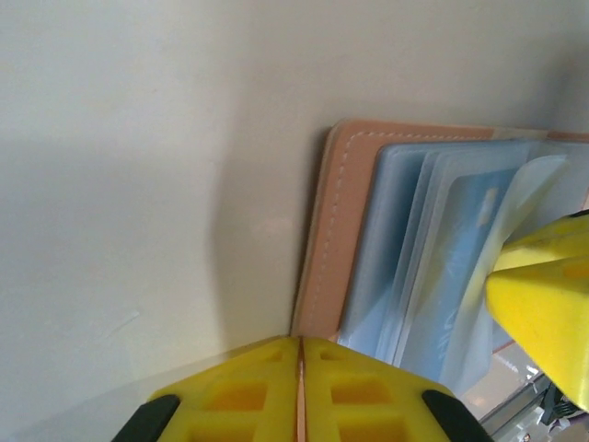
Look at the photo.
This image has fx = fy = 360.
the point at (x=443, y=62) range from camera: 8.8cm
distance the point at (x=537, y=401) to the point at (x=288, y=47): 34.8cm
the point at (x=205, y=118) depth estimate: 6.1cm
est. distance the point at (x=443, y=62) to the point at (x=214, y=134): 6.1cm
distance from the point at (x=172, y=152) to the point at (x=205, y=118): 0.8cm
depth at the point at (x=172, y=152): 6.0cm
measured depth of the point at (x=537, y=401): 29.0cm
